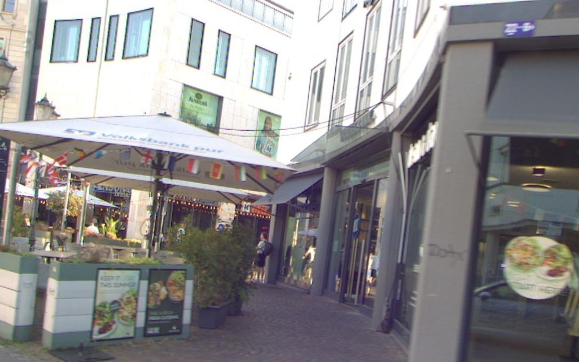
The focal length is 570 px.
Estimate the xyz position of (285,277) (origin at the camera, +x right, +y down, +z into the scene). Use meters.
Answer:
(-0.17, 3.30, 20.07)

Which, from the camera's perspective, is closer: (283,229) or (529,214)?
(283,229)

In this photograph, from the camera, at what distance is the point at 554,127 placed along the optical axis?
508 cm

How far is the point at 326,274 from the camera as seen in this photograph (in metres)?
16.5

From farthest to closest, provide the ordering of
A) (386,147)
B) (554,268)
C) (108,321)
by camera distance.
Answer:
(386,147) > (108,321) > (554,268)

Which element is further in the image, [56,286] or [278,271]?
[278,271]

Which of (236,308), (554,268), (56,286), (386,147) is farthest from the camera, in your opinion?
(386,147)

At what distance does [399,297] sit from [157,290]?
16.4ft

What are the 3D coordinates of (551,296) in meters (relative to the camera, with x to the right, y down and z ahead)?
(2.77, 1.18, 6.00)

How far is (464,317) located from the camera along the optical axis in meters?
6.11

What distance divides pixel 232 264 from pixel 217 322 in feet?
3.11

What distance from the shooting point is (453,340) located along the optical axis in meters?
5.96

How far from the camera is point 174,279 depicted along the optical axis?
25.1 ft

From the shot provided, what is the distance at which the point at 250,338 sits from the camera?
8.32 m

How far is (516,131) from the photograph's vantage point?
5114mm

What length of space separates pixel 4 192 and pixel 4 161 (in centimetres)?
56

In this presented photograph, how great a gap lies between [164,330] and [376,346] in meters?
3.52

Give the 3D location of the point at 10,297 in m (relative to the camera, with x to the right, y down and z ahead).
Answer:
(-3.29, 1.32, 6.62)

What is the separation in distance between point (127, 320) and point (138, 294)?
1.09ft

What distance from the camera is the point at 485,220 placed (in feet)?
21.2

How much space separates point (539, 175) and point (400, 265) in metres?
3.86

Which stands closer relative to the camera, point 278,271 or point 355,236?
point 355,236

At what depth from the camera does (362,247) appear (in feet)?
55.3
